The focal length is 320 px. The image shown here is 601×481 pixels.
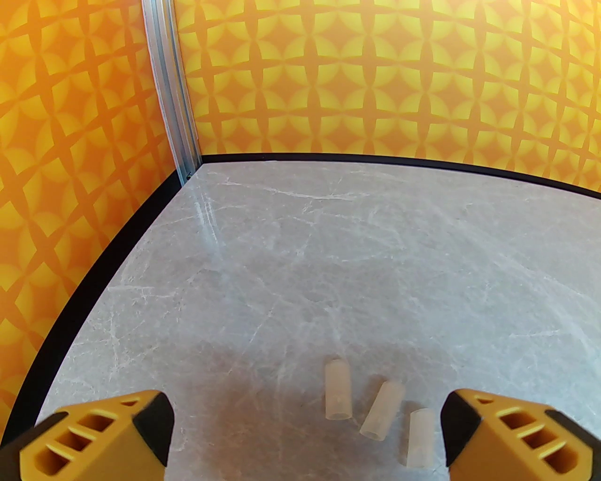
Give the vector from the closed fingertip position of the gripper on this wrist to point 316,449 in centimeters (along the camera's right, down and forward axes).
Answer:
(1.5, 6.8, 6.4)

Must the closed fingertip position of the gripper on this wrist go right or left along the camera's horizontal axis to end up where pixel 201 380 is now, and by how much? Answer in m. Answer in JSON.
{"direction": "left", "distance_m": 0.061}

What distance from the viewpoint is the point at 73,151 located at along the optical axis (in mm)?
263

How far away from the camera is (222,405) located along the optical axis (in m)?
0.18

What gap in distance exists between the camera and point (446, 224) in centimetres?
29.7

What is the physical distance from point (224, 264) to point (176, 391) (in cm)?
12.6

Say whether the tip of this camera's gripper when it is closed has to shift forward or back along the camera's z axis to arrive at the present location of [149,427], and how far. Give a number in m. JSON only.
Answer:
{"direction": "back", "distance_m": 0.019}

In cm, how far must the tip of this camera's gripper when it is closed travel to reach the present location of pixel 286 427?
9.6

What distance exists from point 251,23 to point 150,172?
0.842ft

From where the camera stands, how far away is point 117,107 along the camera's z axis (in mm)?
317

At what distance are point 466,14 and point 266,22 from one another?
26.9cm

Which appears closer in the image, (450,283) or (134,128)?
(450,283)

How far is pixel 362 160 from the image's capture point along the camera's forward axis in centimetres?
42.3

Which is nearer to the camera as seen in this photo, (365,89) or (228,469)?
(228,469)

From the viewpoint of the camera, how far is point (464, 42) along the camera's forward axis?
29.1 cm

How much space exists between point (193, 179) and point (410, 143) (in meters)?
0.31

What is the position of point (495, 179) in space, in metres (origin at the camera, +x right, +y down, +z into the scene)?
(0.272, -0.101, 0.363)

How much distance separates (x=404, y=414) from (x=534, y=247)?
0.23 meters

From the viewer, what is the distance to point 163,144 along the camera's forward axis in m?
0.43

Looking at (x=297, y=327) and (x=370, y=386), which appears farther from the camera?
(x=297, y=327)

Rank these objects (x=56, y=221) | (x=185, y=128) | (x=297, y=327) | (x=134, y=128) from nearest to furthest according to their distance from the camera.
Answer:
(x=297, y=327)
(x=56, y=221)
(x=134, y=128)
(x=185, y=128)

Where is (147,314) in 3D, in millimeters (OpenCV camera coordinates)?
(-128, 52, 240)

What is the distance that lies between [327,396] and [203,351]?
94mm

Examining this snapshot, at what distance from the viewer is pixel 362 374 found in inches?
7.52

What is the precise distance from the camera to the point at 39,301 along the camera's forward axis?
0.745 feet

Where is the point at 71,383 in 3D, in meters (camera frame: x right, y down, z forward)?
(-0.186, 0.106, 0.186)

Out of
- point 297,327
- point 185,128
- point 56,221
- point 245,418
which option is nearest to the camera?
point 245,418
